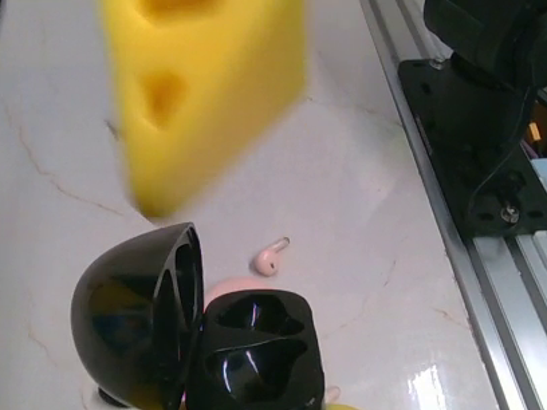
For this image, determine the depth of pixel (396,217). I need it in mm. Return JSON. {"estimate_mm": 374}
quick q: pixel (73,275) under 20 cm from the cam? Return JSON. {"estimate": false}
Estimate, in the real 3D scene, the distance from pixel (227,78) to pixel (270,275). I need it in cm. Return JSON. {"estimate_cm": 27.6}
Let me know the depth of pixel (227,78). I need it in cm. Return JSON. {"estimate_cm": 6.5}
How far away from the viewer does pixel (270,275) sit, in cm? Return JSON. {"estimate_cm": 33.5}
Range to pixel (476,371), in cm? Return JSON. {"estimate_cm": 29.6}
